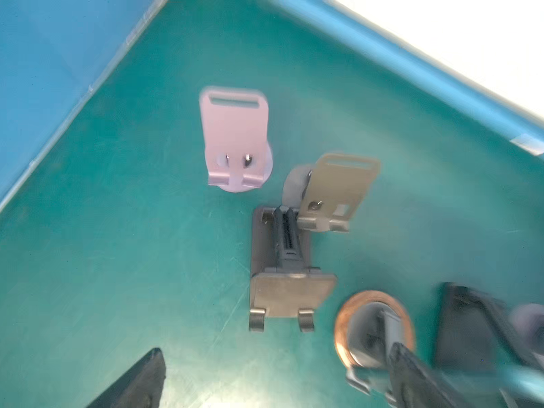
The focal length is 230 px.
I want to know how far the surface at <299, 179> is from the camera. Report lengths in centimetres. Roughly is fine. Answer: Roughly 30 centimetres from the viewpoint.
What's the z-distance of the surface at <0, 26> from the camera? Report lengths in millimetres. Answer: It's about 237 millimetres away.
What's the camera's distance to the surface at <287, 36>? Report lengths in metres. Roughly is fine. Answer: Depth: 0.36 metres.
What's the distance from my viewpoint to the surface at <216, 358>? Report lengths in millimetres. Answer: 233 millimetres, roughly.
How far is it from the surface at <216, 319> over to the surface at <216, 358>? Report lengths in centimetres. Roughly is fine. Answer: The distance is about 4 centimetres.
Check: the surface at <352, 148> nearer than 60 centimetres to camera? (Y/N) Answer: Y
